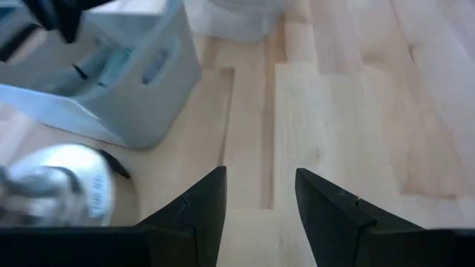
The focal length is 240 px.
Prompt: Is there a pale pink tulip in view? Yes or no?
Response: no

